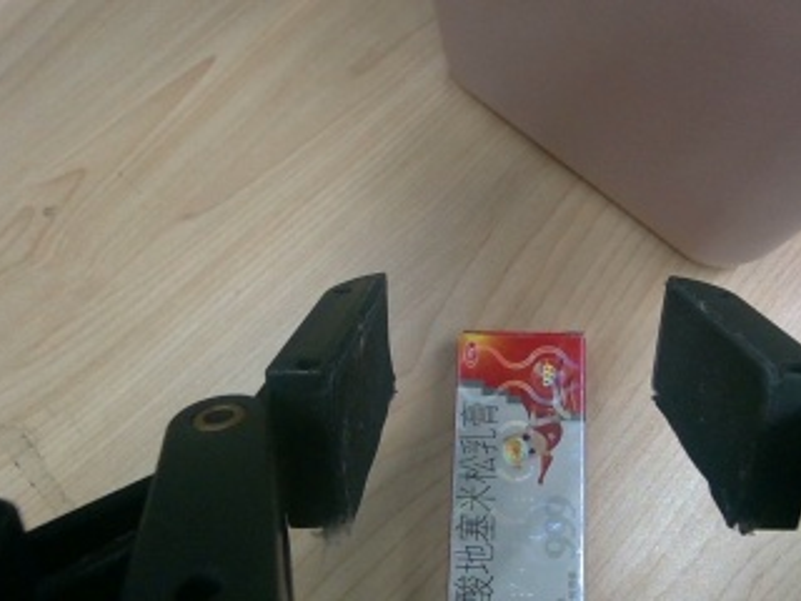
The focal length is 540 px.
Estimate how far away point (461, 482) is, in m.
0.159
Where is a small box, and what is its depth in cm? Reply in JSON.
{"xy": [516, 519], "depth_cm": 15.5}
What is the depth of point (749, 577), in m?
0.167
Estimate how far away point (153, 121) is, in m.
0.227
